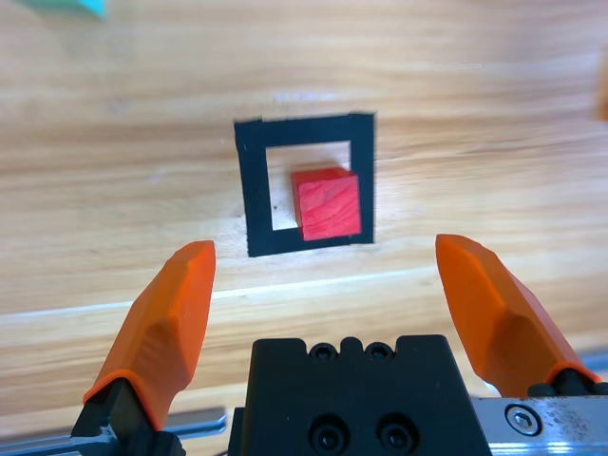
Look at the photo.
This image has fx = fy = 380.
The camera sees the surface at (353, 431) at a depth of 6.2 cm.
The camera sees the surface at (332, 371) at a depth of 7.3 cm.
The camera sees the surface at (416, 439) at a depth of 6.1 cm.
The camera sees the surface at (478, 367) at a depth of 10.9 cm.
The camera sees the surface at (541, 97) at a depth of 28.7 cm.
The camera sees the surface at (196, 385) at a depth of 32.5 cm.
